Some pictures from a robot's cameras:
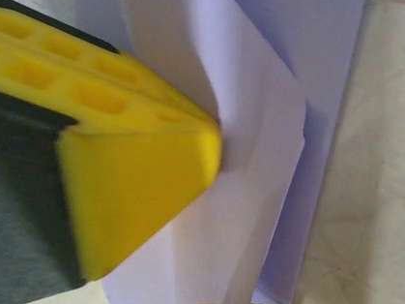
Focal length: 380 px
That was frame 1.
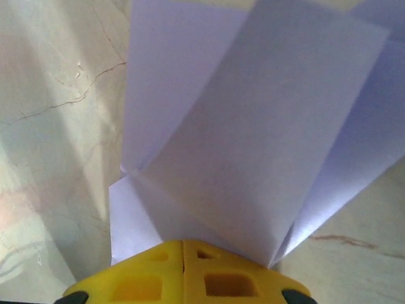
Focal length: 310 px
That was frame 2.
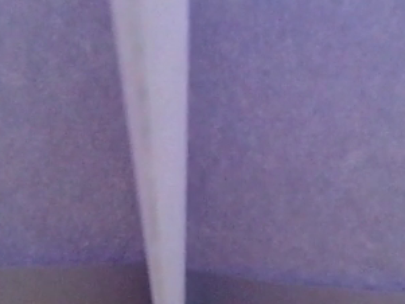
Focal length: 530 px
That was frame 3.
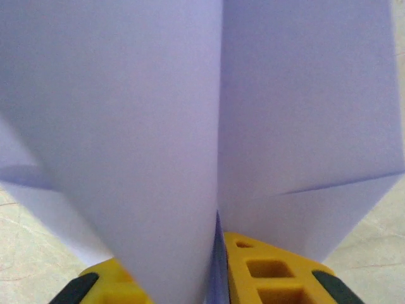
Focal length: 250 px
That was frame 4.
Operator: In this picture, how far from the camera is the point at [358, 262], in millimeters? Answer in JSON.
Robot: {"result_mm": 92}
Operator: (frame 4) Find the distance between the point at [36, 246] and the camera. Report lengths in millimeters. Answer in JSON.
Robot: {"result_mm": 97}
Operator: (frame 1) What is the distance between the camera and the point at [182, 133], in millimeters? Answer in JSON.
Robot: {"result_mm": 77}
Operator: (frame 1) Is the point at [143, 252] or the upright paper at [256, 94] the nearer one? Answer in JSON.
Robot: {"result": "upright paper at [256, 94]"}
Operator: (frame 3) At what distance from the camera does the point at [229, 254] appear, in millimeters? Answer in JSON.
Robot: {"result_mm": 61}
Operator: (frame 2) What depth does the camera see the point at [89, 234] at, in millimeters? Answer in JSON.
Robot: {"result_mm": 134}
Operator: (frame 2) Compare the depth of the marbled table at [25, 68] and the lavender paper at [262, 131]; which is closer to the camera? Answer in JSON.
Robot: {"result": "lavender paper"}
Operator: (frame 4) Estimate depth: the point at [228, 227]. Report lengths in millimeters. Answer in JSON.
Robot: {"result_mm": 92}
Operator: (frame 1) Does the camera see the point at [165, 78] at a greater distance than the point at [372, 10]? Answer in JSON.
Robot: {"result": true}
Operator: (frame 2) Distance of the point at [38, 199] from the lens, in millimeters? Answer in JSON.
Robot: {"result_mm": 164}
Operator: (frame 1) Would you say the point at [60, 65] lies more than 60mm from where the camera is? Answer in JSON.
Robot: {"result": true}
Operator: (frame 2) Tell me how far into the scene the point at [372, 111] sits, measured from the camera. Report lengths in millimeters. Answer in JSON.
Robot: {"result_mm": 57}
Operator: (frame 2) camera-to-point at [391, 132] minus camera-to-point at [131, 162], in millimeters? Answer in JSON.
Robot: {"result_mm": -46}
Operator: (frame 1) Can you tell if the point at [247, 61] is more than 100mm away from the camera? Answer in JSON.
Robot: {"result": false}
